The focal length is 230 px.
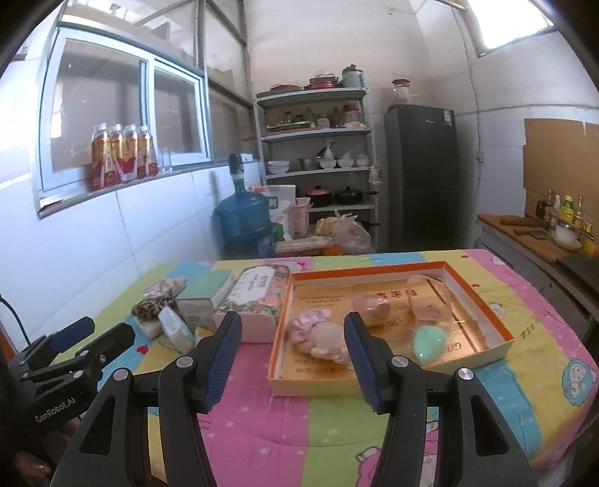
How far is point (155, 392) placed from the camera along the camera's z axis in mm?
60

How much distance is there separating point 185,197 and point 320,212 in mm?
1438

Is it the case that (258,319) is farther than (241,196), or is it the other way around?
(241,196)

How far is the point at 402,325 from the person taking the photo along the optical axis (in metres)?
0.29

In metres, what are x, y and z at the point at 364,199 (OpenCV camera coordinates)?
(0.645, -0.520, 2.019)

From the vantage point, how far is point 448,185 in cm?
156.3

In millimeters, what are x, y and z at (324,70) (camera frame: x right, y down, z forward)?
(266, -1663, 1569)

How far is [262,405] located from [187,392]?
0.18 m

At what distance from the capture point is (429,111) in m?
1.33

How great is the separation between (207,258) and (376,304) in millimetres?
875

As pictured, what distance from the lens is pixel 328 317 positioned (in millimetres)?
286

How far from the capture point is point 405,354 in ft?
0.78

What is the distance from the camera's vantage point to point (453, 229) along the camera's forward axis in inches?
67.26

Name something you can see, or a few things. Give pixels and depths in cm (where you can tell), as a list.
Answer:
- shallow orange-rimmed box [483, 300]
- pink plush toy [318, 333]: 25.0 cm
- mint green egg-shaped sponge [429, 341]: 21.1 cm

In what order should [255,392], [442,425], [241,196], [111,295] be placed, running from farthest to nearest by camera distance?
[241,196] > [111,295] > [255,392] > [442,425]

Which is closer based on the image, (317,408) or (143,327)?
(317,408)

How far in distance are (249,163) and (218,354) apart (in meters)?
1.80

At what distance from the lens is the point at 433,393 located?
0.198 feet
